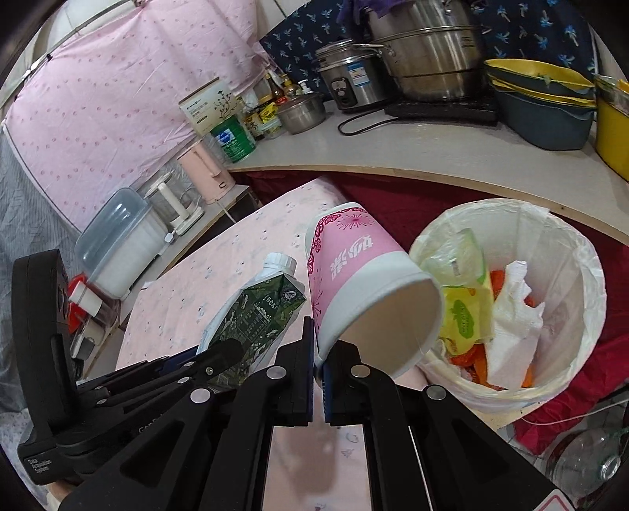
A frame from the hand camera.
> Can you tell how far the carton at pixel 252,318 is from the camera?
Looking through the camera, the carton at pixel 252,318 is about 184 mm away.
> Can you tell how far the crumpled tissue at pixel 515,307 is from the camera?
Looking through the camera, the crumpled tissue at pixel 515,307 is about 230 mm away.
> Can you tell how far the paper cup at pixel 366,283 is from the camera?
Looking through the camera, the paper cup at pixel 366,283 is about 89 mm away.
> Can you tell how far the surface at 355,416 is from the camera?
Looking through the camera, the surface at 355,416 is about 66 mm away.
